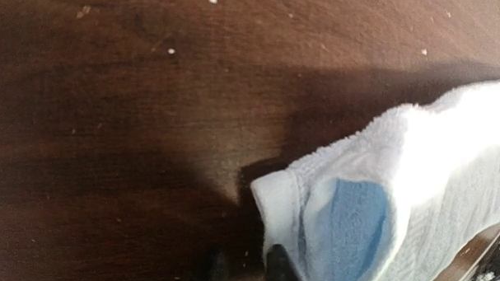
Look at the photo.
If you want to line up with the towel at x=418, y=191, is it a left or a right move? Right.
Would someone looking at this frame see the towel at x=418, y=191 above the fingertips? Yes.
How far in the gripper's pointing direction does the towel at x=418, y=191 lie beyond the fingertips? 1.2 inches.
